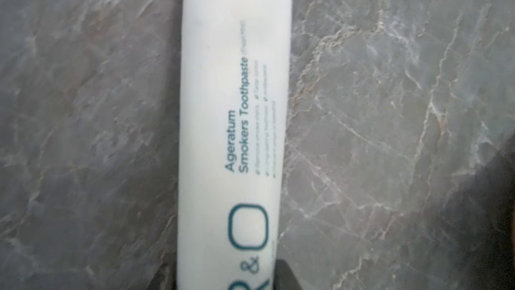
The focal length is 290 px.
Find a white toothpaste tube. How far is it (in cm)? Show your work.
Pixel: (233, 92)
Opposite edges: (179, 147), (284, 150)
Apparent size = sqrt((284 - 179)**2 + (150 - 147)**2) = 105 px
True size ~ 3.5 cm
Depth = focal length * true size / apparent size = 290 * 3.5 / 105 = 9.7 cm
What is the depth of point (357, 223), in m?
0.112
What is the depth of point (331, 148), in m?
0.115
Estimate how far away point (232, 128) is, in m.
0.089
